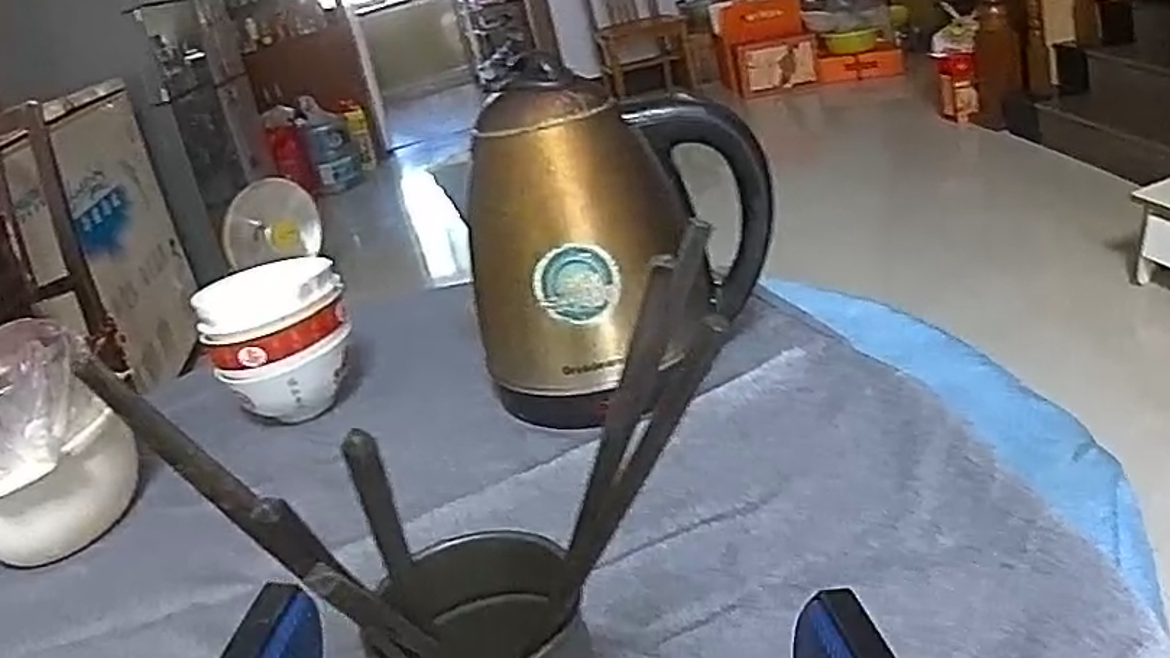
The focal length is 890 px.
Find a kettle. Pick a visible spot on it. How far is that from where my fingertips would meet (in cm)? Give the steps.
Where the fingertips would meet: at (553, 607), depth ≈ 12.9 cm
Kettle: at (577, 198), depth ≈ 53.3 cm
Forward = object depth - fingertip depth = 53.3 - 12.9 = 40.4 cm
Right of the fingertips ≈ 1.8 cm
Down from the fingertips ≈ -13.5 cm
Straight-line distance = √(forward² + right² + down²) = √(40.4² + 1.8² + (-13.5)²) = 42.6 cm
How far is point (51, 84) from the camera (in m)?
2.61
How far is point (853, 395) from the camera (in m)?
0.52
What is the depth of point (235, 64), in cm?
377.8
